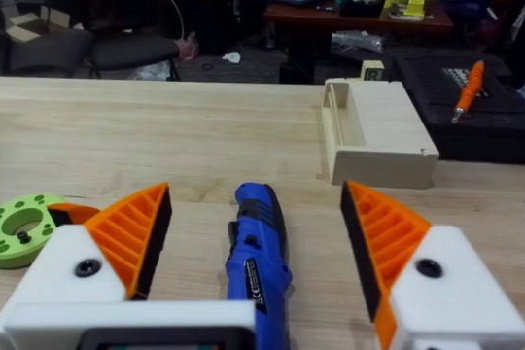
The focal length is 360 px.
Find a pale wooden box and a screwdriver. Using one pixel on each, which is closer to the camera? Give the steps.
Pale wooden box: pixel (382, 151), depth ≈ 39.9 cm
Screwdriver: pixel (472, 87), depth ≈ 46.4 cm
Comparison: 39.9 < 46.4
Answer: pale wooden box
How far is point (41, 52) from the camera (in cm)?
178.4
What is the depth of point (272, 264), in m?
0.30
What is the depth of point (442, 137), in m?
0.44
